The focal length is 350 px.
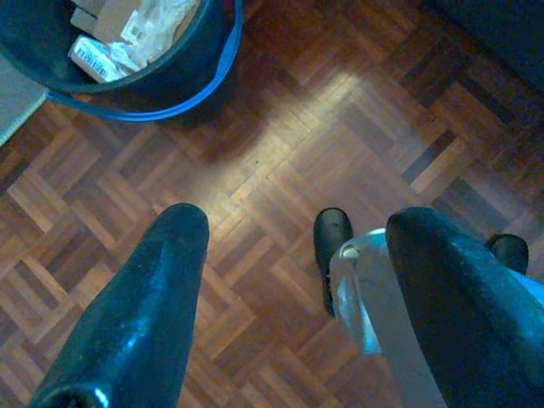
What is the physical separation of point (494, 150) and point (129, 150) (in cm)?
68.8

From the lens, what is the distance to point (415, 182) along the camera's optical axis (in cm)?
61.9

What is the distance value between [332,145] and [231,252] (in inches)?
10.84

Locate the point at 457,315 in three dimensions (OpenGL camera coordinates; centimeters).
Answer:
(3.7, -2.2, -6.7)

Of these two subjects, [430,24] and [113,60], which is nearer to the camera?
[113,60]

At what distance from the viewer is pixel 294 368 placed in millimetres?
629

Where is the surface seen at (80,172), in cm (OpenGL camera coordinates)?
(-38.4, 6.5, -68.5)

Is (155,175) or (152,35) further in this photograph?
(155,175)

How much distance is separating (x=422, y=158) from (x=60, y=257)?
0.728m

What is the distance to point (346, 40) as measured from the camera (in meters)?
0.637

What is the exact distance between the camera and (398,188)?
621 millimetres

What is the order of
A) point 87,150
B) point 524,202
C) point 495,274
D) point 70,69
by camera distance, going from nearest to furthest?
point 495,274 → point 70,69 → point 524,202 → point 87,150

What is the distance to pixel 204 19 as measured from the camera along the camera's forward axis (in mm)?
384

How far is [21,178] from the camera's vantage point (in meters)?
0.696

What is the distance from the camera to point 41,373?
0.678 meters

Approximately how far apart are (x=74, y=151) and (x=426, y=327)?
29.79 inches

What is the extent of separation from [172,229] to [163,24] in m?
0.540

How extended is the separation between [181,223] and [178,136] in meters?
0.619

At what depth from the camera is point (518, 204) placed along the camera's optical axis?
1.972ft

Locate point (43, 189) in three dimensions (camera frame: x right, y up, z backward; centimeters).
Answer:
(-46.3, 3.0, -69.2)

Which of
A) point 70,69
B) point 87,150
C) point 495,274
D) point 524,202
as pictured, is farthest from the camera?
point 87,150

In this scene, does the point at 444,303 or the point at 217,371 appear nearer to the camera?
the point at 444,303

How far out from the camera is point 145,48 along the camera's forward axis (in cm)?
51.9
